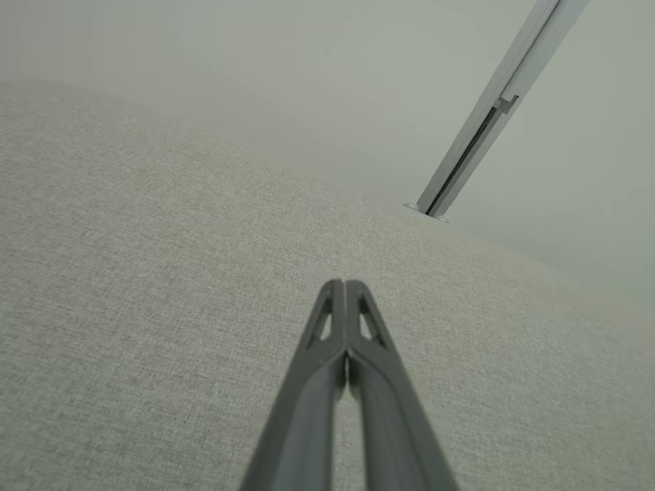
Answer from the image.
Camera-to-surface at column 401, row 245 range?

33.7 cm.

How far is the surface at column 4, row 232 away from the surface at column 224, row 214?

12.4 cm.

How much distance separates the camera from the surface at column 4, row 232?

20.5 cm.

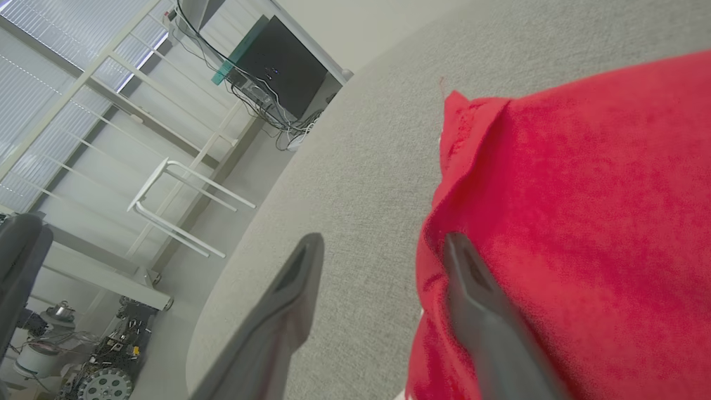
Camera-to-surface at column 60, row 142 range?

192.4 cm.

How far is the surface at column 60, row 3 away from the surface at column 285, row 318?

256.1 cm.

How much distance separates the camera from the surface at column 104, row 276?

167.3 cm.

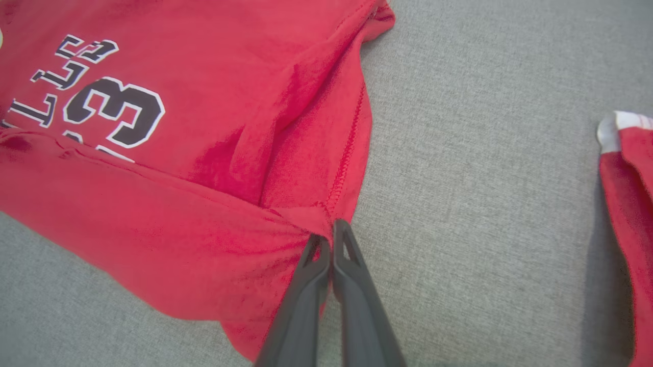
Camera-to-surface at column 410, row 138 range?

14.7 cm.

How far is the surface at column 165, row 16 away from the surface at column 153, row 79?

6.3 cm.

How much distance separates the camera from the surface at column 140, row 71?

17.2 cm.

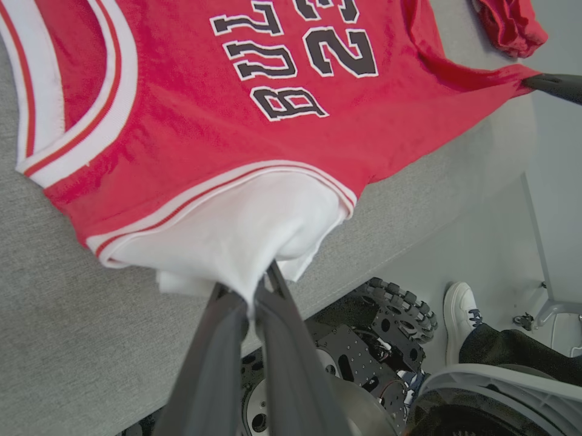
Camera-to-surface at column 314, row 43 range?

23.9 cm.

How far is the surface at column 354, row 238 away from the surface at column 215, row 138?

16.1 cm.

How much distance separates the camera from the surface at column 215, row 138?

17.7 cm.

